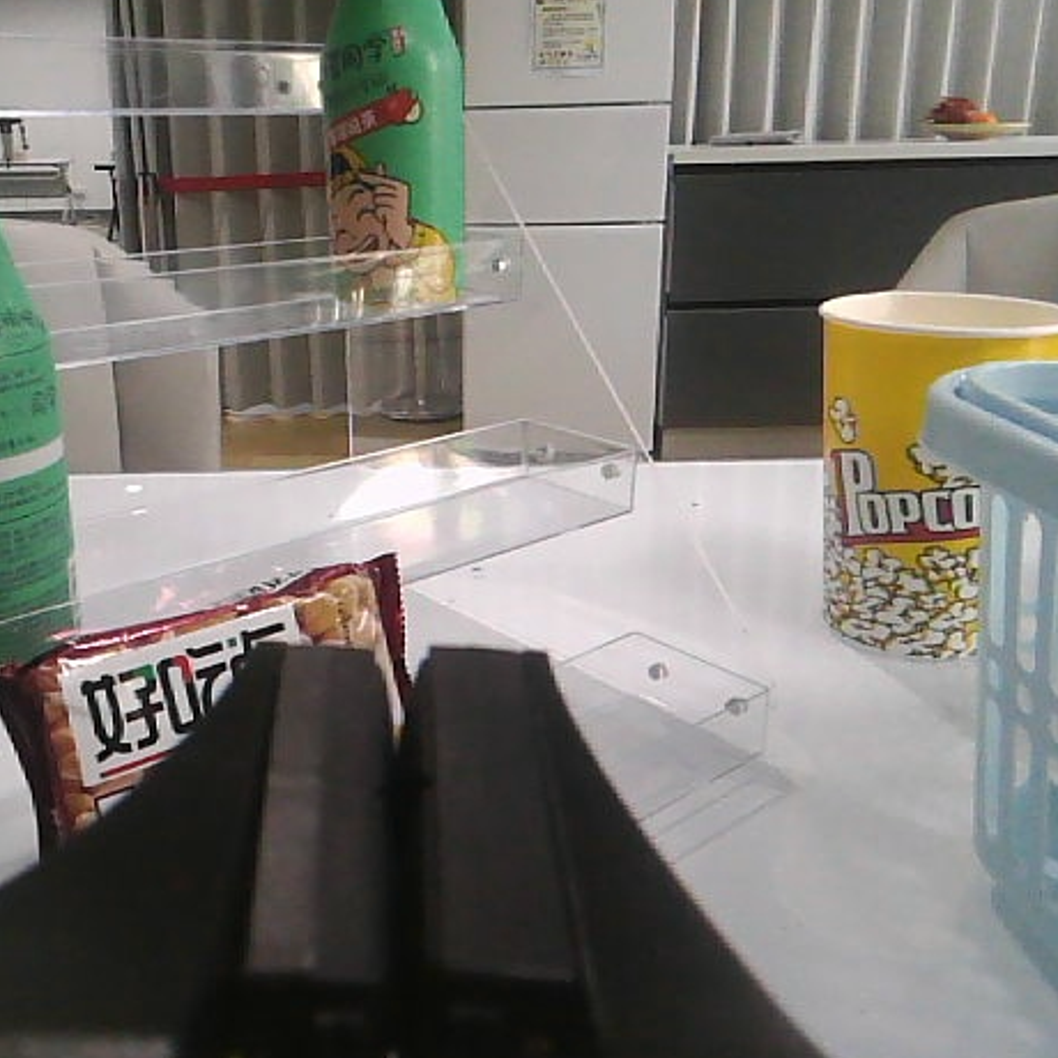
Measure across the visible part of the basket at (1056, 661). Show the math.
Real span ≈ 20.1 cm
Edges: (1029, 362), (1029, 948)
Span in pixels = 948 − 362 = 586 px
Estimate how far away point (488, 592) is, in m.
0.700
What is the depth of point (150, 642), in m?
0.347
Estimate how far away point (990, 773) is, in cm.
40.0
